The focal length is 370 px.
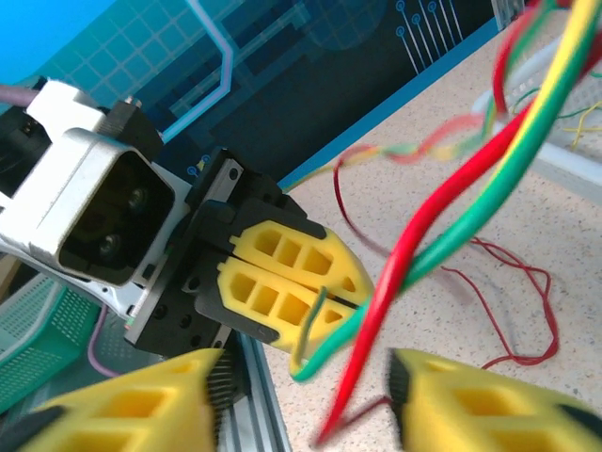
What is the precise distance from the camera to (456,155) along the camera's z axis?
531 millimetres

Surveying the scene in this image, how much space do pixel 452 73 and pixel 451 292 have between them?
458 mm

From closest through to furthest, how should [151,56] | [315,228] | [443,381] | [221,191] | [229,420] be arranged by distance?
[443,381]
[315,228]
[221,191]
[229,420]
[151,56]

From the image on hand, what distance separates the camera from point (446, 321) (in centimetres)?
38.4

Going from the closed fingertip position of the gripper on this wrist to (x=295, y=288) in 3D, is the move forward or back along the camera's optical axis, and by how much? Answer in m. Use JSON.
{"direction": "forward", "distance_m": 0.048}

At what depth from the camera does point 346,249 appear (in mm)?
146

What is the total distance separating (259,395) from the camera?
450mm

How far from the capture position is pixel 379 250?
497 mm

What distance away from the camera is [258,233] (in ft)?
0.502

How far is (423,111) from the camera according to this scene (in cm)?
64.5

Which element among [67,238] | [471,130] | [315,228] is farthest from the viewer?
[471,130]

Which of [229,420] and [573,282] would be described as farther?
[229,420]

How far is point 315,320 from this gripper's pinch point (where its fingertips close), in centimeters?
4.4

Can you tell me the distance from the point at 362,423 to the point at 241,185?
0.290 metres

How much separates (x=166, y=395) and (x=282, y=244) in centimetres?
8.7

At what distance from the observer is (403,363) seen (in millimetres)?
83

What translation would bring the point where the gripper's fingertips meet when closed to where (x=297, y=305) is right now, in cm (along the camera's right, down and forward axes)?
(-0.3, -0.5, 4.9)

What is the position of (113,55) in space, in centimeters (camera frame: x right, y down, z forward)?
(-30.3, -28.0, 58.5)

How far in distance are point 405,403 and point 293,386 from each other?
37.9 centimetres

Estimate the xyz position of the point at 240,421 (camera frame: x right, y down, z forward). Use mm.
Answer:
(-75, 231, 441)

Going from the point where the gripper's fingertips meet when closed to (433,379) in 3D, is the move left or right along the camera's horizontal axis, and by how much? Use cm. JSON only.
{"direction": "right", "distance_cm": 2.4}

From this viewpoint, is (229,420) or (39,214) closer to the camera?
(39,214)

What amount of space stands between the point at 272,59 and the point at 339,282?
24.25 inches

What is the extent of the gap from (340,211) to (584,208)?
1.040ft

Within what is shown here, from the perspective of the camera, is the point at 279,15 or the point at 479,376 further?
the point at 279,15

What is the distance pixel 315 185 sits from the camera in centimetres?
67.8

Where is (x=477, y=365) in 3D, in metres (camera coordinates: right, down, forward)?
(0.163, 0.127, 0.341)
